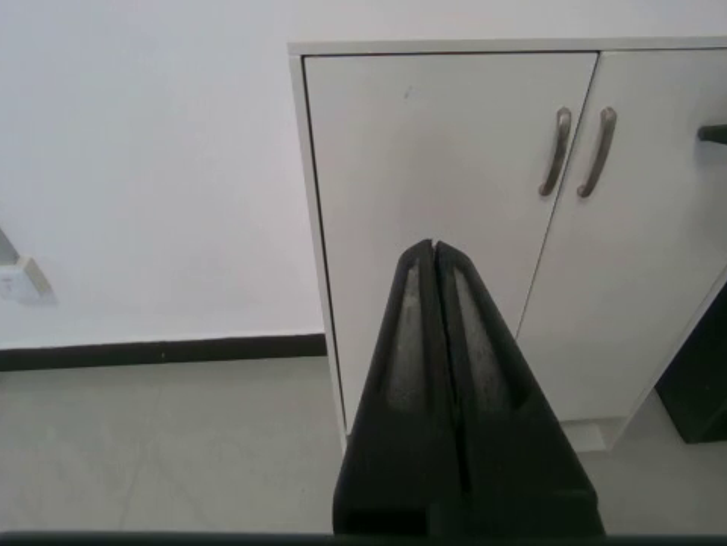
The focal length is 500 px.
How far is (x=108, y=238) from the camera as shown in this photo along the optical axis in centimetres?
83.3

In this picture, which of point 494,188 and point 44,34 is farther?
point 44,34

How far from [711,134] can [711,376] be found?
55.2cm

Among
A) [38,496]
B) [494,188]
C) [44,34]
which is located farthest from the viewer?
[38,496]

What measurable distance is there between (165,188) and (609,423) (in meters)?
0.833

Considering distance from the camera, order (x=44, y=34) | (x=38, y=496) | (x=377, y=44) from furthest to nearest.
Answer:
1. (x=38, y=496)
2. (x=44, y=34)
3. (x=377, y=44)

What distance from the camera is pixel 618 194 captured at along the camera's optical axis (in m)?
0.480

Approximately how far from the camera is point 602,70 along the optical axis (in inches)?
15.44

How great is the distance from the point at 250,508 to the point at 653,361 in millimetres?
683

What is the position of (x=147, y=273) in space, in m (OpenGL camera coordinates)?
(-0.372, -0.001, -0.887)

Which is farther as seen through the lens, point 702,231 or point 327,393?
point 327,393

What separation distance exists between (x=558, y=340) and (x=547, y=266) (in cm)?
14.9

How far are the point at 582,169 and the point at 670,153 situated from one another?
0.084m

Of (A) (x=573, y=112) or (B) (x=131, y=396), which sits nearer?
(A) (x=573, y=112)

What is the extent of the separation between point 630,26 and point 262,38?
0.425 m

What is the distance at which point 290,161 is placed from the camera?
73.5 cm

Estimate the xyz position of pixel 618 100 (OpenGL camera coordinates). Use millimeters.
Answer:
(216, 145, -411)

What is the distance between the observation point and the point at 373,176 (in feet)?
1.457

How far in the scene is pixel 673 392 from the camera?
90.8 cm

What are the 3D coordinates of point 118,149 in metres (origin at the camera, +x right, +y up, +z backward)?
(-0.344, 0.174, -0.727)

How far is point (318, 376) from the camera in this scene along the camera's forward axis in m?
1.015

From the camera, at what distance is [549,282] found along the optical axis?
1.849 ft

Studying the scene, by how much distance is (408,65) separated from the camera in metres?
0.379
